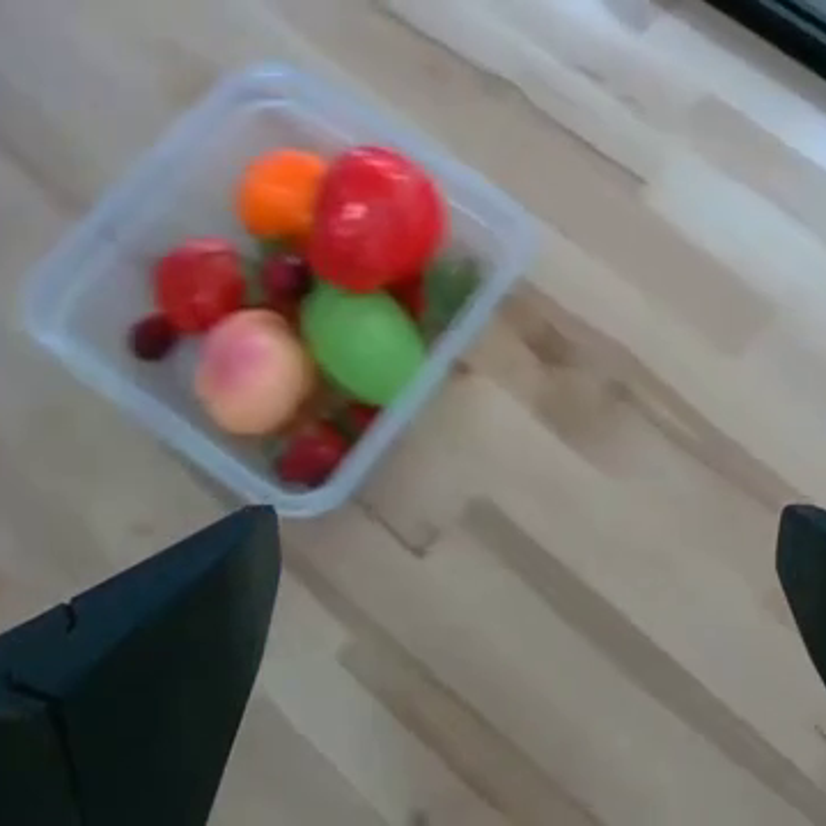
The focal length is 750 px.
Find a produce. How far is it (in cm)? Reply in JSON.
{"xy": [359, 331], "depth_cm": 32.6}
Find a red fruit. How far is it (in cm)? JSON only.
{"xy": [200, 271], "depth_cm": 34.4}
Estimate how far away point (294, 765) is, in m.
0.316
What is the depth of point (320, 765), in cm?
31.6
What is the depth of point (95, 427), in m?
0.364
